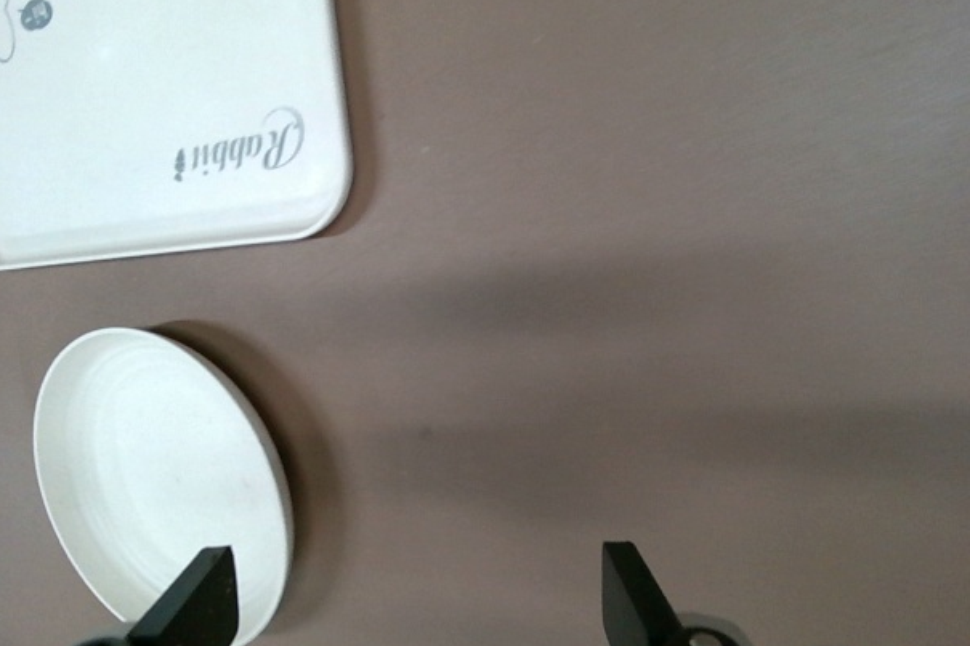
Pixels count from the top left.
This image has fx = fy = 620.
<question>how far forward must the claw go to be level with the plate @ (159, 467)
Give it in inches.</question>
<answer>8.4 in</answer>
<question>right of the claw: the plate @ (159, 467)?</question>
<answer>no</answer>
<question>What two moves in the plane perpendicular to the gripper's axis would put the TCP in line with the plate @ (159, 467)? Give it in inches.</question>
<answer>left: 6.8 in, then down: 2.0 in</answer>
